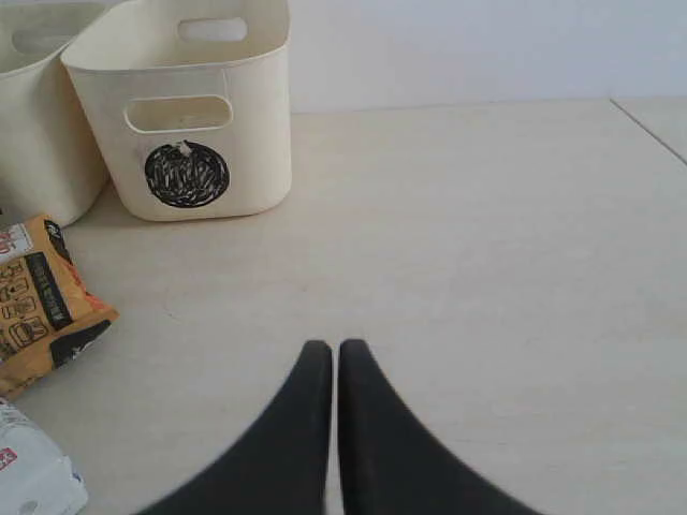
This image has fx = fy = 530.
Question: What depth would a depth sensor at the camera report for the surface at (235, 392) in mm?
Answer: Estimated at 326 mm.

Question: How far into the scene is the surface at (304, 18), counting from the camera in mm?
Answer: It's roughly 609 mm from the lens.

Question: Determine the additional camera distance of the surface at (435, 222) over the surface at (233, 469). I need it in mm.
Answer: 398 mm, approximately.

